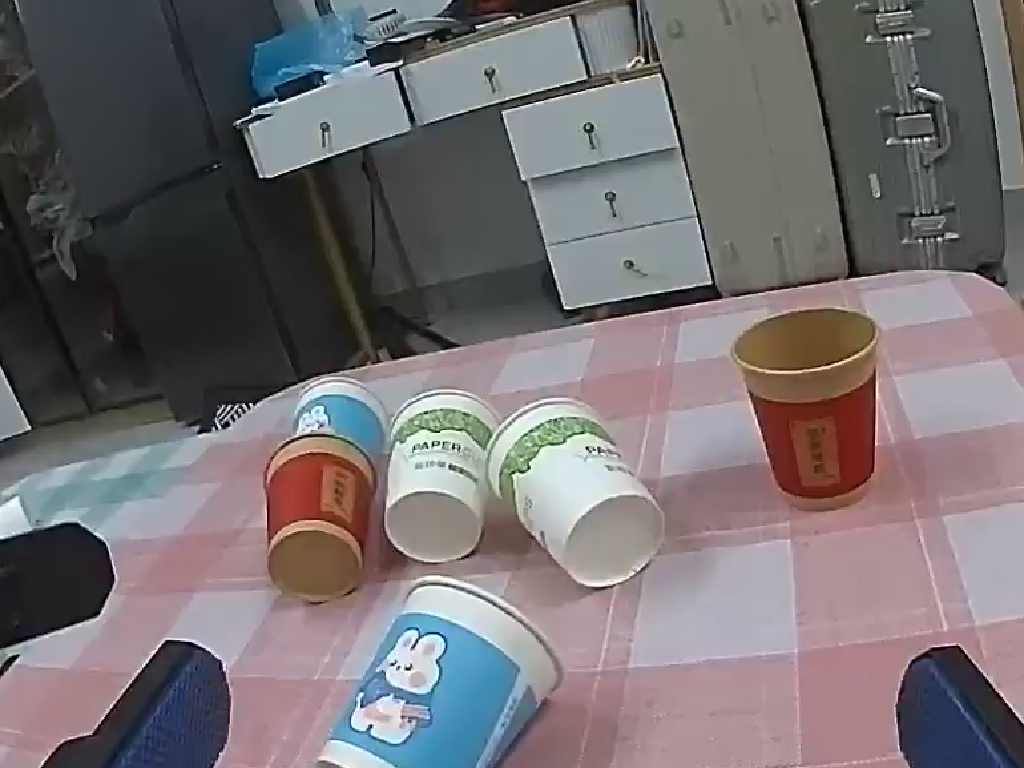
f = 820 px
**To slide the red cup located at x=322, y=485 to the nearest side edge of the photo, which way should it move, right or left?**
left

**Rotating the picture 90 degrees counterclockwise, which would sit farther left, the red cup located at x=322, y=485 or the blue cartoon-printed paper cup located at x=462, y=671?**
the red cup

